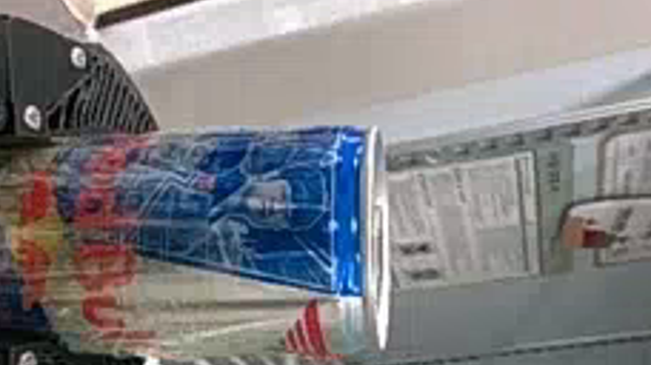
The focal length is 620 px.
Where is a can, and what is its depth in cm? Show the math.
Pixel: (175, 246)
Edges: (112, 135), (112, 352)
Apparent size = 352 - 135 = 217 px
Actual size ≈ 5.1 cm
Distance from the camera = focal length * actual size / apparent size = 620 * 5.1 / 217 = 14.6 cm
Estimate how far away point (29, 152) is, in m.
0.14
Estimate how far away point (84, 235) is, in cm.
13.5
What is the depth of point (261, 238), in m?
0.13
